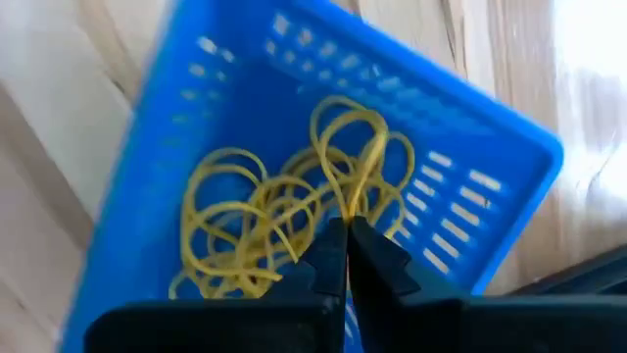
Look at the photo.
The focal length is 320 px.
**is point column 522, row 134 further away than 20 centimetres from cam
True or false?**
false

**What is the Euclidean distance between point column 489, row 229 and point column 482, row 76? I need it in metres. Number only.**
0.08

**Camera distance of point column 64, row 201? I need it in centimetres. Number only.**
13

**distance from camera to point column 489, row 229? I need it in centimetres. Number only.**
11

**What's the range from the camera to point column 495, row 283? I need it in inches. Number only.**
7

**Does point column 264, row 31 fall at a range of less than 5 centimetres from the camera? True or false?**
false

